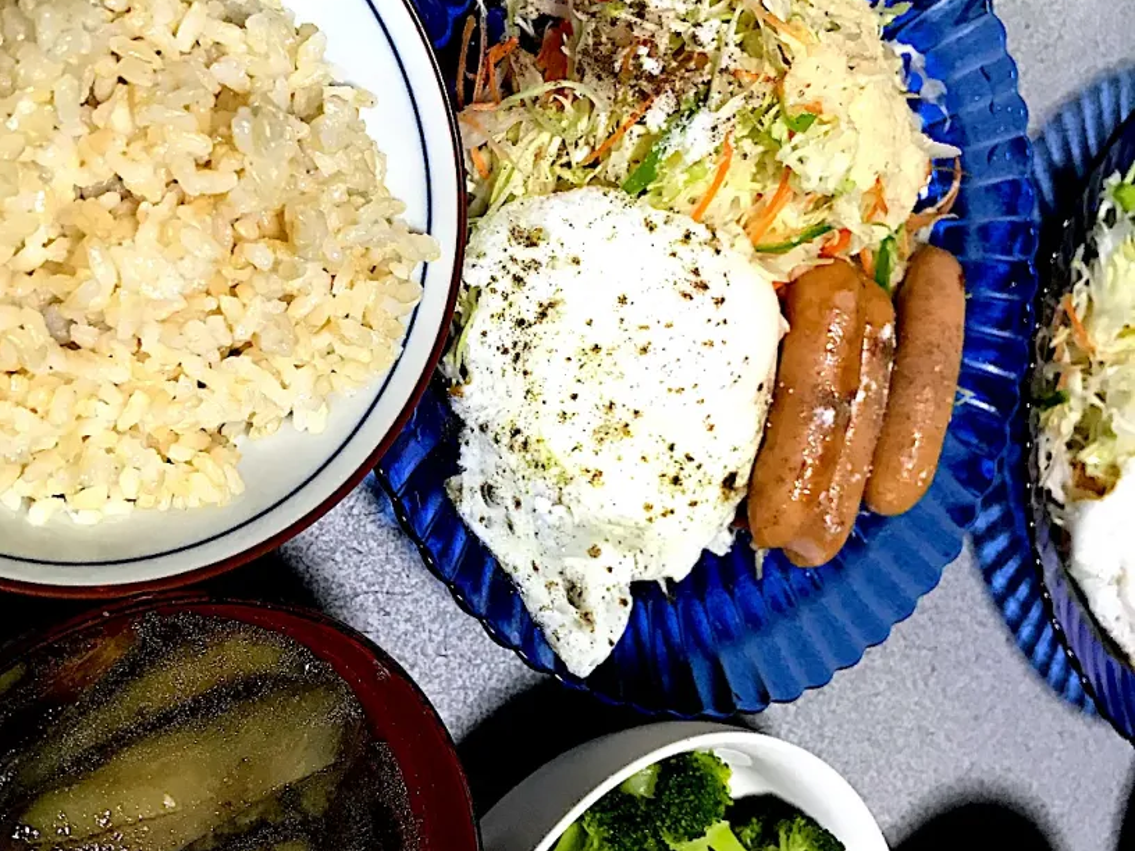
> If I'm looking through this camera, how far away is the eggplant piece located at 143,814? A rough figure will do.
0.41 metres
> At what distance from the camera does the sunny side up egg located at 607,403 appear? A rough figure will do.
0.47 metres
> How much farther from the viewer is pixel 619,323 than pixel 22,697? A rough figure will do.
0.08 metres
